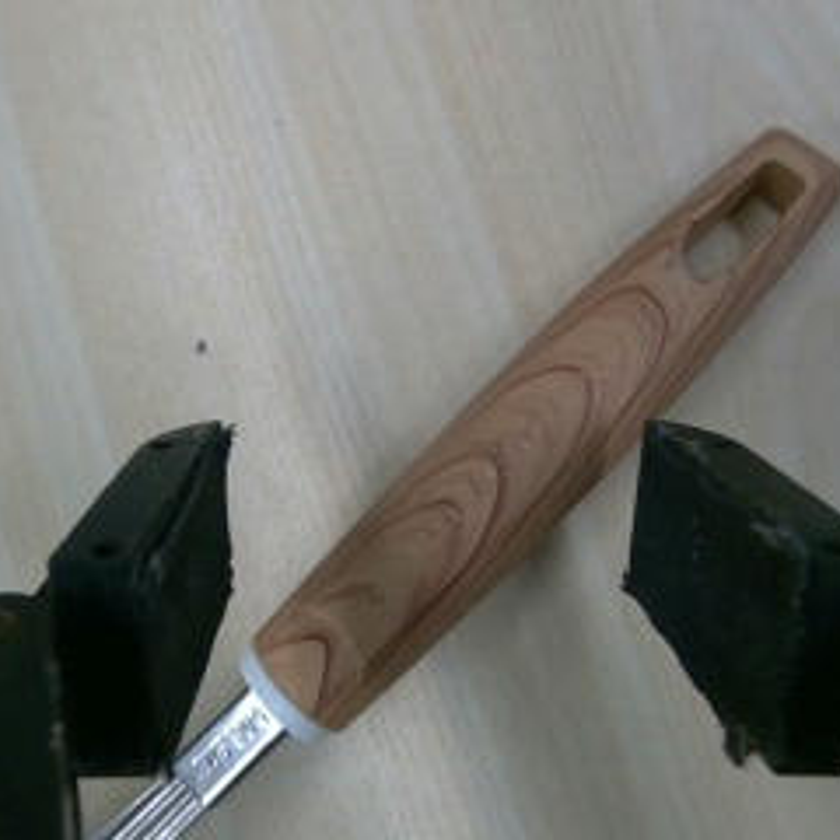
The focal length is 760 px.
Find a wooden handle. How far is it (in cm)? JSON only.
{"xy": [523, 453], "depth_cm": 12.2}
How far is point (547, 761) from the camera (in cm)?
13.4
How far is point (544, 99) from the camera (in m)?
0.14
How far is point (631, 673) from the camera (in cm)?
13.3
